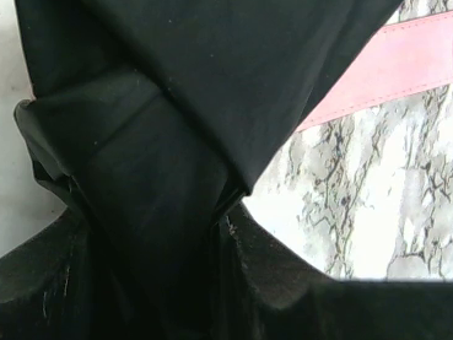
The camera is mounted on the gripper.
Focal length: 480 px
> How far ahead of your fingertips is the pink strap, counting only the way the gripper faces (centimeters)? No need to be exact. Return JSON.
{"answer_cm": 7}
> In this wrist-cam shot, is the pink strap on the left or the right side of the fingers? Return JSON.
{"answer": "right"}
